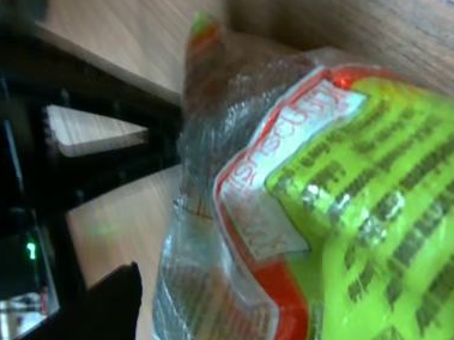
Question: What's the depth of the green packet in this frame in metres? Answer in a sentence.
Answer: The camera is separated from the green packet by 0.064 m.

Question: My fingers vs the green packet: how far apart, left to right in metres? Answer in a sentence.
Answer: The sideways correction needed to align the end effector with the green packet is 0.029 m to the right.

Question: In the gripper's frame of reference, is the green packet up or down from the jaws' axis, and how much in metres? Answer in a sentence.
Answer: In the end effector frame, the vertical misalignment between the approach axis and the green packet is 0.032 m up.

